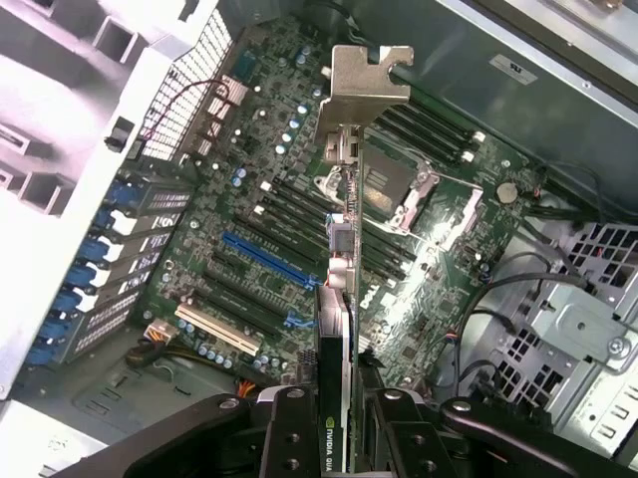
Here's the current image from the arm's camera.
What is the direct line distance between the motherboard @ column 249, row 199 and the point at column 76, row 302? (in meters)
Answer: 0.167 meters.
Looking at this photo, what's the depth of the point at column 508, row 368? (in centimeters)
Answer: 38.3 centimeters.
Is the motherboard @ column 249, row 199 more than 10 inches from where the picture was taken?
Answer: Yes.
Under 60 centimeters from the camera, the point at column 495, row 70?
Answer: Yes.
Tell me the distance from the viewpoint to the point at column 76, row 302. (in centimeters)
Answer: 26.0 centimeters.
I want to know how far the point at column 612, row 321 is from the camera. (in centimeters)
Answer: 30.3 centimeters.
